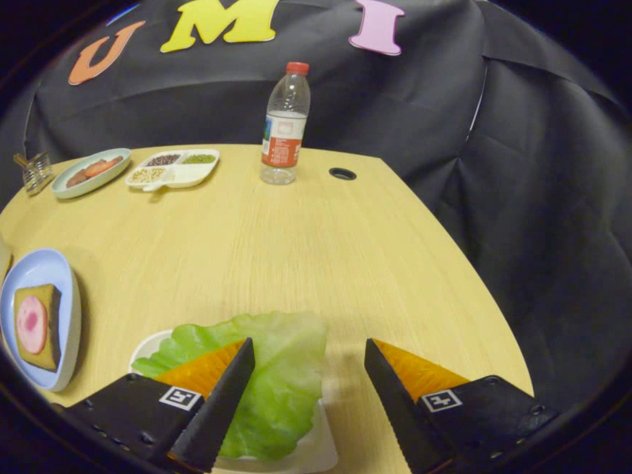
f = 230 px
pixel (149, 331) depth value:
6 in
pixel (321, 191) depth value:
15 in
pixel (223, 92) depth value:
19 in
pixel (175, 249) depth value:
9 in
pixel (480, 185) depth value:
24 in
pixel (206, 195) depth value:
13 in
